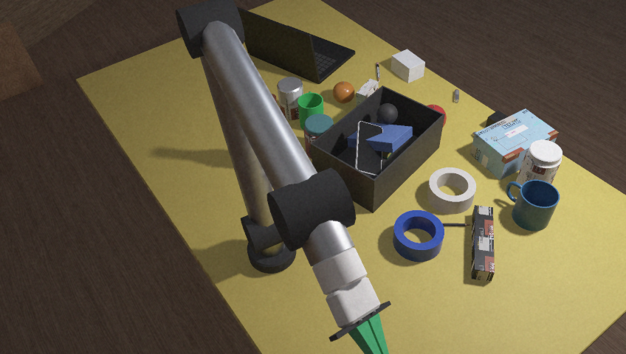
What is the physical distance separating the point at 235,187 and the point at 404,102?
51.2cm

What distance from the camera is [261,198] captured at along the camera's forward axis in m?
1.05

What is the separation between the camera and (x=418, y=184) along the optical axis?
52.33 inches

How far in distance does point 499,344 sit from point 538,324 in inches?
3.86

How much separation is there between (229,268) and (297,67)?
28.98 inches

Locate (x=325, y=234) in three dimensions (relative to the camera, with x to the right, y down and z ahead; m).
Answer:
(0.017, 0.074, 0.655)

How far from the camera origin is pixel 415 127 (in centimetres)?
142.8

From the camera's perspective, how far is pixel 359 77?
1.65 meters

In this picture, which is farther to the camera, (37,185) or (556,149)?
(37,185)

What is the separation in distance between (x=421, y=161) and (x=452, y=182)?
0.10m

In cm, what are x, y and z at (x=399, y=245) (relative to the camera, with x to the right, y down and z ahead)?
(19.6, 15.7, 116.7)

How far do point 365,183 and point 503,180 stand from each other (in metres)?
0.38

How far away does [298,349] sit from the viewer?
41.10 inches

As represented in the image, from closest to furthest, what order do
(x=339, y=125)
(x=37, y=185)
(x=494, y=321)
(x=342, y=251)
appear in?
(x=342, y=251), (x=494, y=321), (x=339, y=125), (x=37, y=185)

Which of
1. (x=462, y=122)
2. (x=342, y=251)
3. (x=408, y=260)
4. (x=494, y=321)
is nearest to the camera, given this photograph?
(x=342, y=251)

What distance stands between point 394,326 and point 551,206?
44.4 centimetres

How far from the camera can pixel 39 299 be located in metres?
2.12

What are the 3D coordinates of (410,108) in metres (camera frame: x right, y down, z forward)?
(0.265, -0.188, 1.395)

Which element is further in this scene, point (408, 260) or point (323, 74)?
point (323, 74)

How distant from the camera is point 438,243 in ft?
3.75

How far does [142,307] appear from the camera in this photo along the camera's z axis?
6.780ft

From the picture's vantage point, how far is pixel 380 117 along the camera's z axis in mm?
1360
